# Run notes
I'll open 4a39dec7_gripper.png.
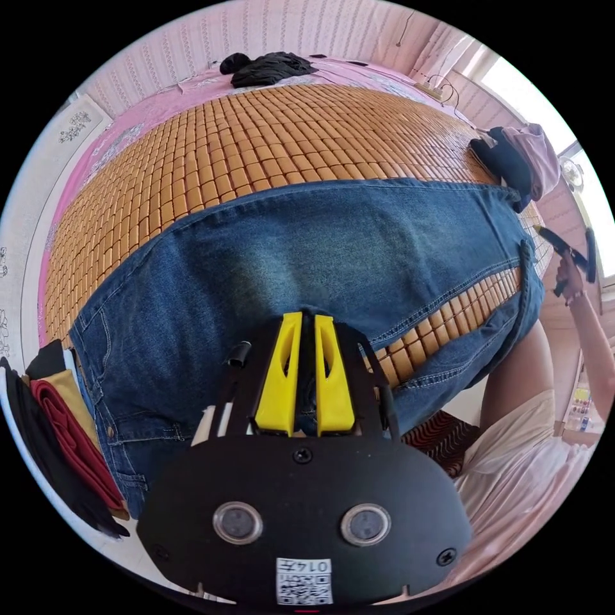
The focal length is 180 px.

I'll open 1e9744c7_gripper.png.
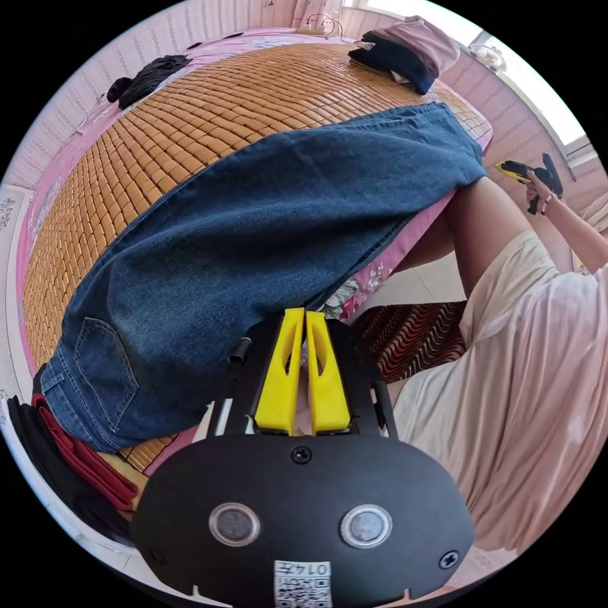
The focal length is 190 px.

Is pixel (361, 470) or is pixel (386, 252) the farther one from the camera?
pixel (386, 252)
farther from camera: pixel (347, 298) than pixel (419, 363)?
Nope
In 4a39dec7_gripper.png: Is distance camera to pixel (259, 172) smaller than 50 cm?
Yep
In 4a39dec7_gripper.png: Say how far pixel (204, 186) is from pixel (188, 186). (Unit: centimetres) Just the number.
3.5
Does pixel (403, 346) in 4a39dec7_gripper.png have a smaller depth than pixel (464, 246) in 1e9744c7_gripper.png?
Yep
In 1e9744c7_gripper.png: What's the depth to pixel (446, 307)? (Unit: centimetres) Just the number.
34.4
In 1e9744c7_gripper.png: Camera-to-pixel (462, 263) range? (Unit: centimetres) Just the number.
32.4
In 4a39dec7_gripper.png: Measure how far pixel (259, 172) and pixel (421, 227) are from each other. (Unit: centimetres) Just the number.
27.1
